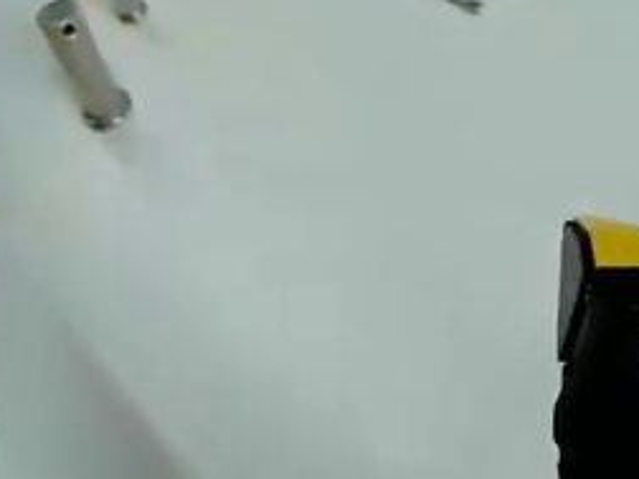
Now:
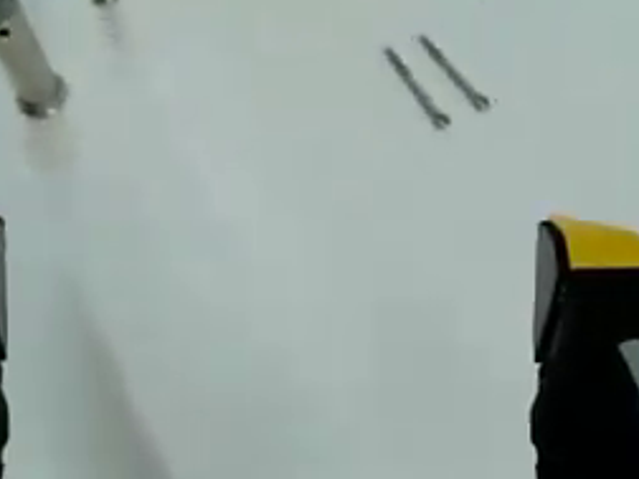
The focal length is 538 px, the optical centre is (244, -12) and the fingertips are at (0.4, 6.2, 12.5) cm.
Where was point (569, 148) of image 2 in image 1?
out of view
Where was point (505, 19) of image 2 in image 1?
out of view
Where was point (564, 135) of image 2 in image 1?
out of view
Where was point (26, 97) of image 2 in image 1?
[92, 111]
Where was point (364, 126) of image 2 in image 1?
[410, 31]
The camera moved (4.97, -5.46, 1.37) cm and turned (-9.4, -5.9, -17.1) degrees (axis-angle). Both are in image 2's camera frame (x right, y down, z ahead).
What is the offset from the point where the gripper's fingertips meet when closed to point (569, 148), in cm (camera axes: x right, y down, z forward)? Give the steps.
In image 1: out of view, so can't triangulate
Depth by eye ≈ 21.5 cm
Right of the camera ≈ 15.5 cm
Down from the camera ≈ 7.7 cm
From the fingertips = (right, down, depth) − fingertips = (15.5, 7.7, 21.5) − (0.4, 6.2, 12.5) = (15.1, 1.5, 9.0) cm
Would the fingertips close on that exact spot? no
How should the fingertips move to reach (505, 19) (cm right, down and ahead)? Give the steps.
In image 1: out of view, so can't triangulate
Depth by eye ≈ 27.3 cm
Right of the camera ≈ 14.5 cm
Down from the camera ≈ 1.7 cm
From the fingertips = (right, down, depth) − fingertips = (14.5, 1.7, 27.3) − (0.4, 6.2, 12.5) = (14.1, -4.5, 14.8) cm
Would the fingertips close on that exact spot? no
